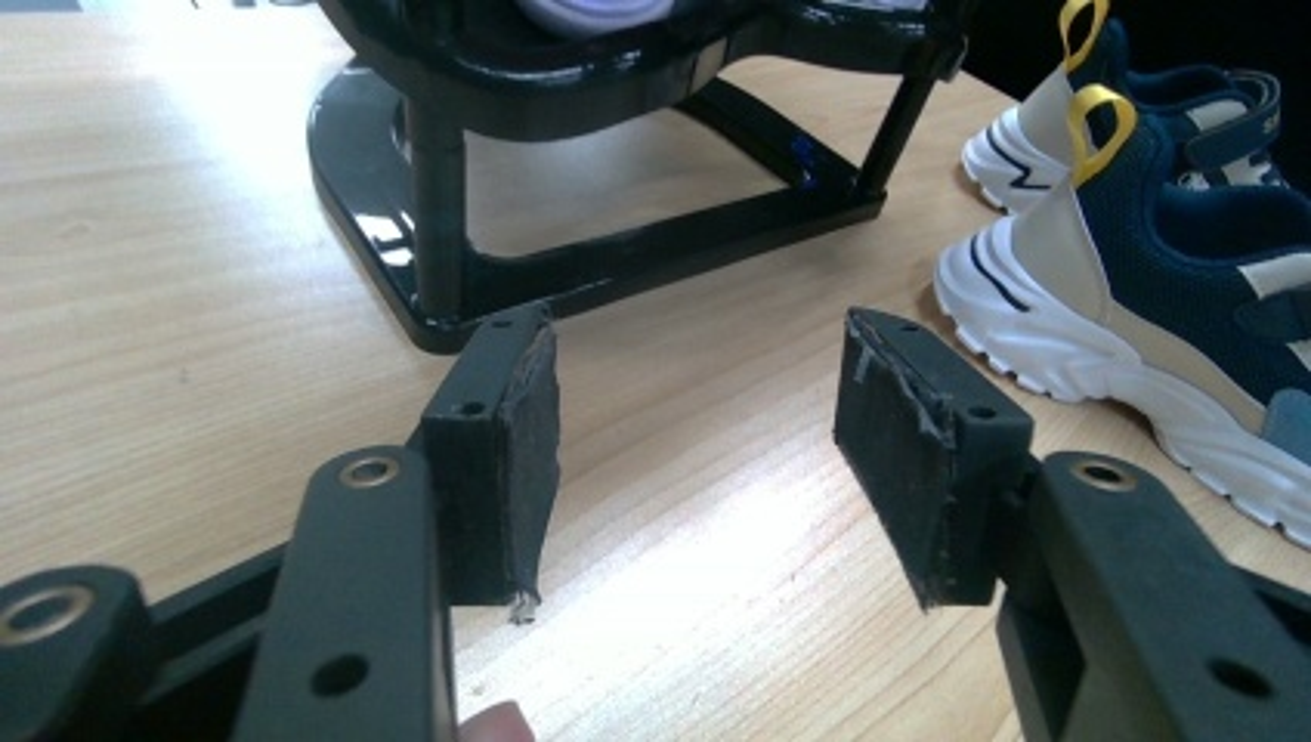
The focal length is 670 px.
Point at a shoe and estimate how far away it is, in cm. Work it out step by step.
Location: (1127, 295)
Edge pixels: (1126, 399), (1246, 190)
Span in the image = sqrt((1246 - 1126)^2 + (399 - 190)^2) = 241 px
True span ≈ 9.2 cm
Distance = focal length * true span / span in the image = 670 * 9.2 / 241 = 25.6 cm
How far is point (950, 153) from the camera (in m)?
0.455
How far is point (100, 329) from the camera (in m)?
0.216
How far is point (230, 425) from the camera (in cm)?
20.2
